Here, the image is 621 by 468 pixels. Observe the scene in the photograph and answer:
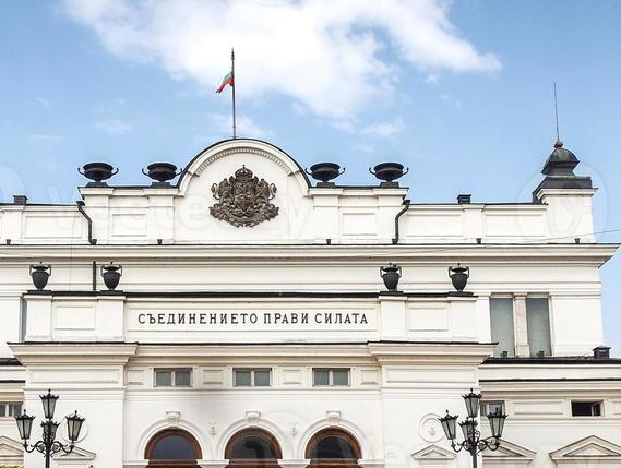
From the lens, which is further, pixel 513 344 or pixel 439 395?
pixel 513 344

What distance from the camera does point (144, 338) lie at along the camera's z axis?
37.7 m

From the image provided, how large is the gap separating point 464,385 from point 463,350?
1.08 m

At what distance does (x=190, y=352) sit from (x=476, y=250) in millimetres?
15909

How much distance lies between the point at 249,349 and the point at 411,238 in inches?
545

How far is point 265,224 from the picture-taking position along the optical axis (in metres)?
48.4

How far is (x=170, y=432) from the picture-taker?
37010mm

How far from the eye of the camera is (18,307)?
4770 centimetres

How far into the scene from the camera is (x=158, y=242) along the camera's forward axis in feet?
158

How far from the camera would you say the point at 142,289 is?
157ft

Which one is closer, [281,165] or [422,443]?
[422,443]

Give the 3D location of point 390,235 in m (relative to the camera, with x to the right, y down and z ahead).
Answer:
(3.20, 0.06, 48.83)

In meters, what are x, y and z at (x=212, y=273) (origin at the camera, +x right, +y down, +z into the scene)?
(-3.93, 1.58, 47.95)

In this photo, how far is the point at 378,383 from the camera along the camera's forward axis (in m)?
37.6

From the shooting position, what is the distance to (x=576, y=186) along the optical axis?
50.7 meters

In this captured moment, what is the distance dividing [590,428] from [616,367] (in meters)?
2.47

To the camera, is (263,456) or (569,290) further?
(569,290)

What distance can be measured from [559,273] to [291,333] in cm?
1545

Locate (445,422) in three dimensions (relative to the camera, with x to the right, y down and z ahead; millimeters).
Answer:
(3592, 5036, 32258)

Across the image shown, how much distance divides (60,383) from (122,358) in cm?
206

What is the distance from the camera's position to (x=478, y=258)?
48.9 metres
